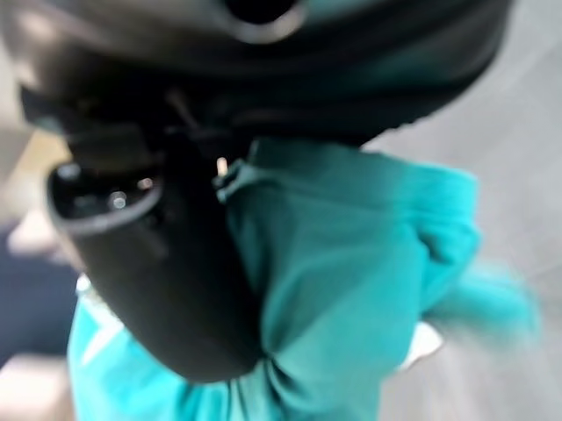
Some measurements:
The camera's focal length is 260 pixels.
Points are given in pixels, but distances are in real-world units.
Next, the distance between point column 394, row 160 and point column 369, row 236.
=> 2.5 centimetres.
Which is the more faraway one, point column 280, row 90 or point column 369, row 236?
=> Point column 369, row 236.
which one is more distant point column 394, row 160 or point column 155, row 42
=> Point column 394, row 160.
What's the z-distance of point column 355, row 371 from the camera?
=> 8.5 centimetres.
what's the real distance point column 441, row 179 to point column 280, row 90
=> 6.0 centimetres.
